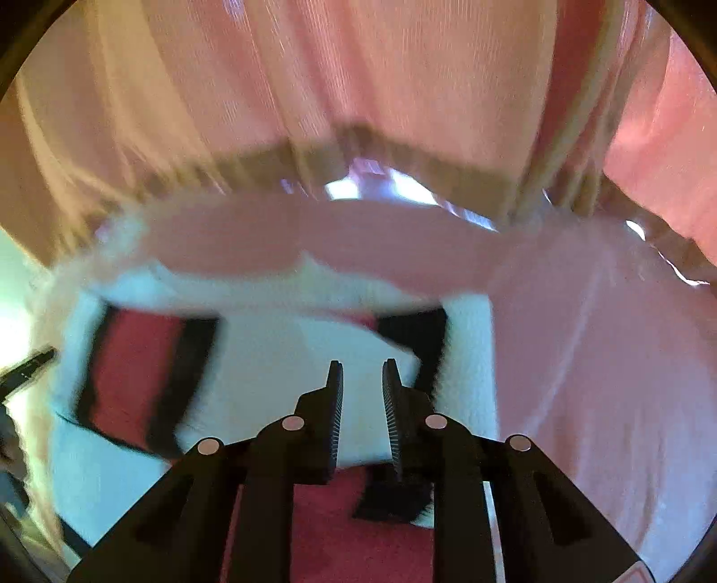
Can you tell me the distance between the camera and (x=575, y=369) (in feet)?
0.584

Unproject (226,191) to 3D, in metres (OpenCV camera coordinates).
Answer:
(-0.175, -0.146, 0.325)

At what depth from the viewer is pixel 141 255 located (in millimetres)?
280

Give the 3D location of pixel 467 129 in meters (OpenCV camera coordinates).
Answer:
(0.108, -0.164, 0.216)

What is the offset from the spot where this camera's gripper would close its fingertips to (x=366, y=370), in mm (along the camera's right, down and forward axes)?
(6, 9, 44)

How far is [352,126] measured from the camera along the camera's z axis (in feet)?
0.851

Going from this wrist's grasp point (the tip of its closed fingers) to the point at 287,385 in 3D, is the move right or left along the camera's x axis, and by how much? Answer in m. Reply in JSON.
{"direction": "left", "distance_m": 0.046}

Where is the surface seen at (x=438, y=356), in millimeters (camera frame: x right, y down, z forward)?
(54, 38, 174)

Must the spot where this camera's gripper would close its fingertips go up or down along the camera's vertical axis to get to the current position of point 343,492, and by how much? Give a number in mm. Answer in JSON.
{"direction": "down", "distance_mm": 77}

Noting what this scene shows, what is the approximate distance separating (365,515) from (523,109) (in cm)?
33.6

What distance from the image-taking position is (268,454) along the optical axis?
0.209 feet

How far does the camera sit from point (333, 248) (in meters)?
0.263

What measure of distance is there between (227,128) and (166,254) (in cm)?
16.6

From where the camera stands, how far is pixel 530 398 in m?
0.172

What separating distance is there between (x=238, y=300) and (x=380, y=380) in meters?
0.132

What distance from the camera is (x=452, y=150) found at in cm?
24.2

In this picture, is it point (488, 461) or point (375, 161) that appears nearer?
point (488, 461)

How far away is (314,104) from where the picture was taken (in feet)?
0.750

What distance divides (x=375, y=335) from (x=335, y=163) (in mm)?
217

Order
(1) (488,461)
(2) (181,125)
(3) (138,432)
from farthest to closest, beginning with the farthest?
(2) (181,125) > (3) (138,432) > (1) (488,461)

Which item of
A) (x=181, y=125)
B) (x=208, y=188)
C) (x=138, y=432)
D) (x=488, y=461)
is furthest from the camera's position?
(x=208, y=188)

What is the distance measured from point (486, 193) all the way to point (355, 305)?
0.202 m

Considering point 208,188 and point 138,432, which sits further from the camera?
point 208,188

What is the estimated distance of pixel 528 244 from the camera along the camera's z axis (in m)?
0.255

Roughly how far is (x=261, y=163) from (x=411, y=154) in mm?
181

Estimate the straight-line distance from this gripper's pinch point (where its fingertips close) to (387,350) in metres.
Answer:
0.054

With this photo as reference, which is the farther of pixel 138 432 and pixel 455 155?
pixel 455 155
